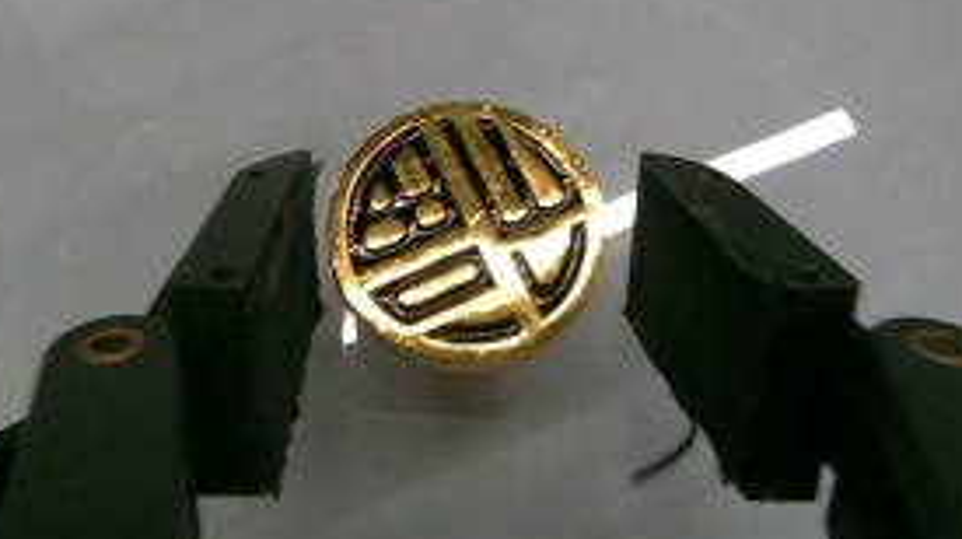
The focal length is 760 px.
> Check whether the gold-and-black round knob at 463,232 measures more than 2 centimeters from side to side. Return a boolean.
true
